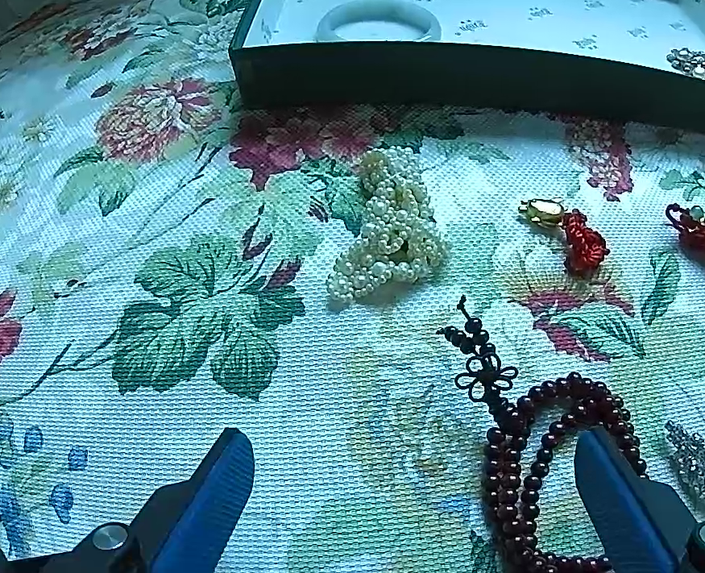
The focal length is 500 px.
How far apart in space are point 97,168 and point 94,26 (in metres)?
0.186

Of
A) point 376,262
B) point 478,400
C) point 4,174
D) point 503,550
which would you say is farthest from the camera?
point 4,174

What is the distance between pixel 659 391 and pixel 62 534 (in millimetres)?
209

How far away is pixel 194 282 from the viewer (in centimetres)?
17.8

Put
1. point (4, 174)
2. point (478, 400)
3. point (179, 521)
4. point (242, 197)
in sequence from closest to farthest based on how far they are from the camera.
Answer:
point (179, 521) → point (478, 400) → point (242, 197) → point (4, 174)

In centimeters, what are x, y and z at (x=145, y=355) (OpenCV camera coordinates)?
(-7.3, 2.3, 16.3)

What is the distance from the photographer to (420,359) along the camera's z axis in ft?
0.516

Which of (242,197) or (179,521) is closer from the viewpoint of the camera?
(179,521)

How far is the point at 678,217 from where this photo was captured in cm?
18.3

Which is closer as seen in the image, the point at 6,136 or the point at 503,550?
the point at 503,550

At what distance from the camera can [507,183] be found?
196mm

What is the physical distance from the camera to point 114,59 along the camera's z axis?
0.274 m

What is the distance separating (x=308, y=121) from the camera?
0.729 ft

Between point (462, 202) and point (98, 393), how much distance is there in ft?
0.506

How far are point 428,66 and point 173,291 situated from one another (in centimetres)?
14.2

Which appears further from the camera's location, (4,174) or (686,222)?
(4,174)

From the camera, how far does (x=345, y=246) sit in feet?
0.597

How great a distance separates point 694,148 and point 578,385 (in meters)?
0.169

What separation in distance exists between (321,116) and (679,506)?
0.683 feet

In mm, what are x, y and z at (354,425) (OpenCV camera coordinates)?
(0, 42, 147)

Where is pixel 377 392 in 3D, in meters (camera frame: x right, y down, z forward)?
(0.007, 0.033, 0.152)

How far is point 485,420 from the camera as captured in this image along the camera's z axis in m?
0.145

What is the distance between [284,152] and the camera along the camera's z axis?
211 mm
